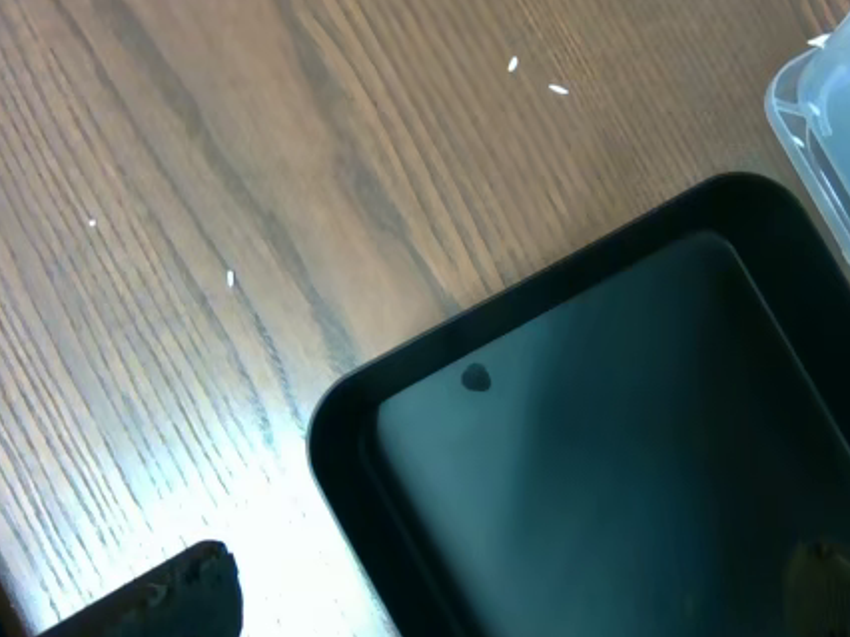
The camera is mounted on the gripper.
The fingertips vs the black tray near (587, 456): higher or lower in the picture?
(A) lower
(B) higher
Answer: A
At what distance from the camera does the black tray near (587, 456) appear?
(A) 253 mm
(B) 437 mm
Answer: A
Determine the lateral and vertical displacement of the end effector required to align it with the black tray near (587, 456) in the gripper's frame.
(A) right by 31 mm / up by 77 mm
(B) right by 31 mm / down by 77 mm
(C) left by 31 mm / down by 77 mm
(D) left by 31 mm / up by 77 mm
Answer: B
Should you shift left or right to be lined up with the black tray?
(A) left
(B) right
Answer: B
